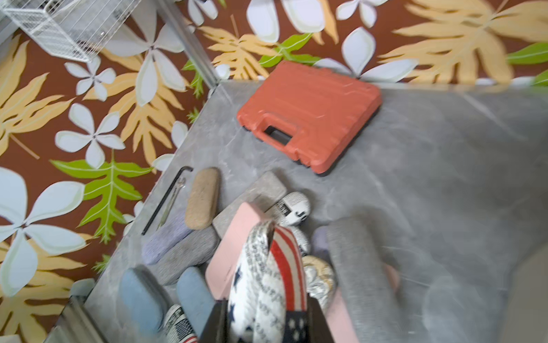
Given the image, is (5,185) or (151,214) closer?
(5,185)

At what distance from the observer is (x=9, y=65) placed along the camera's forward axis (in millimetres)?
394

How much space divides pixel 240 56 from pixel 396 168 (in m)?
0.504

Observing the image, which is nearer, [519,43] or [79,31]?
[79,31]

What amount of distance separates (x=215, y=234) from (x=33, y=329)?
519 mm

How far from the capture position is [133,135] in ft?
2.025

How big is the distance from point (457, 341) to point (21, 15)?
0.771 metres

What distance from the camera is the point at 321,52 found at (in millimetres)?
567

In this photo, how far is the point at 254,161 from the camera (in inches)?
21.83

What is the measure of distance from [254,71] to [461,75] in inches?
19.03

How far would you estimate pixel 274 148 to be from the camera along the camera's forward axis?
21.83 inches

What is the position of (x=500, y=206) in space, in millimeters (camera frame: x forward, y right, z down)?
(360, 316, 48)

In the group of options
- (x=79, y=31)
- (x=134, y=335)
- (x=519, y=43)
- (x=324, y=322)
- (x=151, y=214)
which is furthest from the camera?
(x=151, y=214)

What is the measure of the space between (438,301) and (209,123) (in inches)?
24.43

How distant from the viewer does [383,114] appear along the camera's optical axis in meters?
0.497

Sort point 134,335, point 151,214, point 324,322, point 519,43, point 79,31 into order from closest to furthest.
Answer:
point 324,322 < point 79,31 < point 519,43 < point 134,335 < point 151,214

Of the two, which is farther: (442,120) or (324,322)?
(442,120)

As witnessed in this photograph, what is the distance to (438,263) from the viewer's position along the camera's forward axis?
34.8 cm

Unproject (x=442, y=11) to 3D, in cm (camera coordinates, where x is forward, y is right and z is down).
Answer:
(41.3, 26.6, -23.6)

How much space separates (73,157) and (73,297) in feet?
1.135

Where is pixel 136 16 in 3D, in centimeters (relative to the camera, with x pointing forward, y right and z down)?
(57.4, -35.0, -36.4)

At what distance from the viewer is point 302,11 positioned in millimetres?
504

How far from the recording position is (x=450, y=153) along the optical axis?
0.417 m
